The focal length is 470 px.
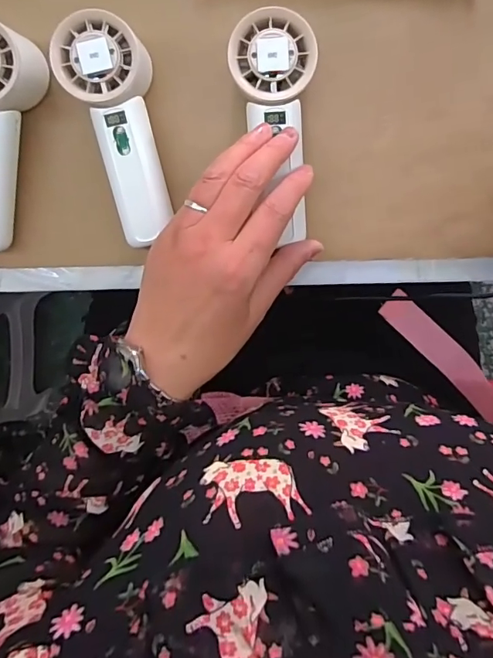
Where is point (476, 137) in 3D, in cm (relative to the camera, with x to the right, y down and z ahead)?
(17.3, -14.8, 32.4)

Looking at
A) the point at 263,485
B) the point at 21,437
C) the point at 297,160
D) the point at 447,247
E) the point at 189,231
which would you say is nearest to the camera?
the point at 263,485

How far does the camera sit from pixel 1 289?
37.1 cm

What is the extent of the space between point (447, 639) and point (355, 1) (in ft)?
1.175

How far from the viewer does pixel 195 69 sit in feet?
1.042

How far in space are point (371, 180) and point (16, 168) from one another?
0.266m

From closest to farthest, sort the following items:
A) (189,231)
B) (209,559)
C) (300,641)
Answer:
1. (300,641)
2. (209,559)
3. (189,231)

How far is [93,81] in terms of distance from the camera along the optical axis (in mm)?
278

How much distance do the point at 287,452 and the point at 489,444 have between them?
106 mm

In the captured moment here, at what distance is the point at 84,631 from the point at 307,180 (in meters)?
0.248

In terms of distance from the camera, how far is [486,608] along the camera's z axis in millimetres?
208

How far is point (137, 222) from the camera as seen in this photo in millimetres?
320

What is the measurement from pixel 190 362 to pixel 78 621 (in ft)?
0.406

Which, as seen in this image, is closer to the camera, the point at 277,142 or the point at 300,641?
the point at 300,641

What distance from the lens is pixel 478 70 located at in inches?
12.31

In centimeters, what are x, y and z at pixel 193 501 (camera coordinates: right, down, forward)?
(-2.4, 7.4, 24.5)

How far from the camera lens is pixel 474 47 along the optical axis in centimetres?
30.7

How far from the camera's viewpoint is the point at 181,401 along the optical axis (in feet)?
0.995

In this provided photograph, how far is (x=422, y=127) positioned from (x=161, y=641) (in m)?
0.331

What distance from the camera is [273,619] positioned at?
0.674ft

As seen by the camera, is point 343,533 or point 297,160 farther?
point 297,160

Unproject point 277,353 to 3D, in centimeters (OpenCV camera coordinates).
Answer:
(3.1, 1.3, 46.6)
